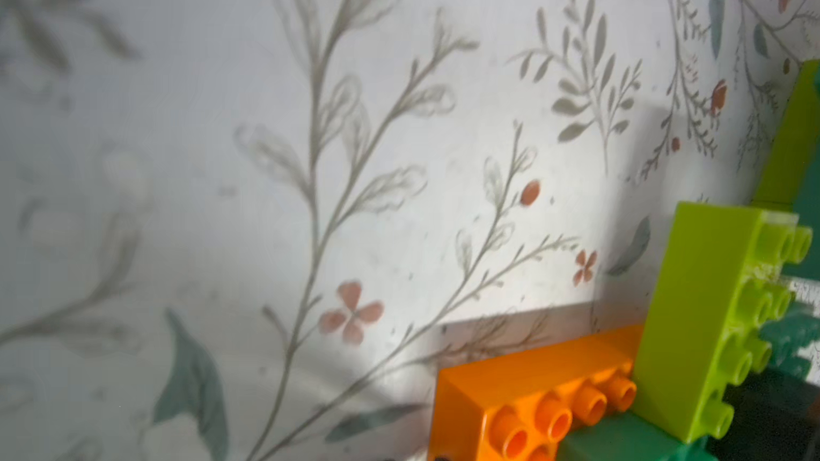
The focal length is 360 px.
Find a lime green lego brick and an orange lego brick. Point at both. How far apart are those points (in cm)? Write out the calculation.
Lime green lego brick: at (719, 293), depth ≈ 9.1 cm
Orange lego brick: at (511, 403), depth ≈ 8.2 cm
Offset across the image ≈ 5.9 cm
Depth offset = 9.1 - 8.2 = 0.9 cm
Distance = sqrt(offset across the image^2 + depth offset^2) = sqrt(5.9^2 + 0.9^2) = 6.0 cm
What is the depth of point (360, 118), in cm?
6.7
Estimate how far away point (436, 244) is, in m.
0.081
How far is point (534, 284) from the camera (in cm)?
10.0
